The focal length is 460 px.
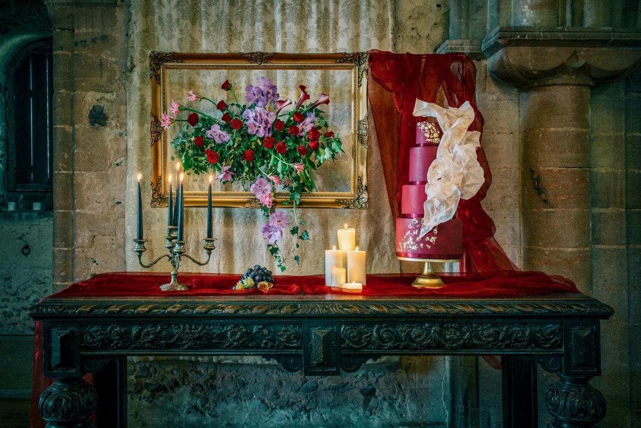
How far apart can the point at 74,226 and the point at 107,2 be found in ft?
4.93

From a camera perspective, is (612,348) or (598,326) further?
(612,348)

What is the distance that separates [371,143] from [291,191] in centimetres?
63

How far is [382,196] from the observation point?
3014 millimetres

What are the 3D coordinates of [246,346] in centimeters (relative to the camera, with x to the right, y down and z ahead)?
(-31, 55, 189)

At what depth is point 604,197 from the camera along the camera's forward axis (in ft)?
9.68

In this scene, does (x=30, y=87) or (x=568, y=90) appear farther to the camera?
(x=30, y=87)

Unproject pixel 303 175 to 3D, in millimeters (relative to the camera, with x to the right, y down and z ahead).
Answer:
(-101, -226, 2699)

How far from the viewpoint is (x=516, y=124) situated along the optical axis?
117 inches

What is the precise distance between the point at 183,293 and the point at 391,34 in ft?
6.83

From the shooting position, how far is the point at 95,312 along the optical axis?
6.08 feet

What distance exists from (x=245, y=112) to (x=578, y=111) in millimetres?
1974

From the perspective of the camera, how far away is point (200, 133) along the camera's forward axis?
2.77 metres

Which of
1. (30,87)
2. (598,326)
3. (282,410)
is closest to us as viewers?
(598,326)

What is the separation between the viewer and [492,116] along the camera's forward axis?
297 centimetres

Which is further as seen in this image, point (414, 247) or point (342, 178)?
point (342, 178)

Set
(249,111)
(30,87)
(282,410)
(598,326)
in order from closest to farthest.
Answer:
(598,326), (249,111), (282,410), (30,87)

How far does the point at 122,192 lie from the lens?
3.05 metres

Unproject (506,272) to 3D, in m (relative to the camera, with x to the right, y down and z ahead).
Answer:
(0.98, 0.31, 2.41)

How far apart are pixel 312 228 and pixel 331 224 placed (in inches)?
5.1

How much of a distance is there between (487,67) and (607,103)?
820 mm

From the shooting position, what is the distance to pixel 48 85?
596 cm

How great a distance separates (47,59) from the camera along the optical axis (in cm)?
601
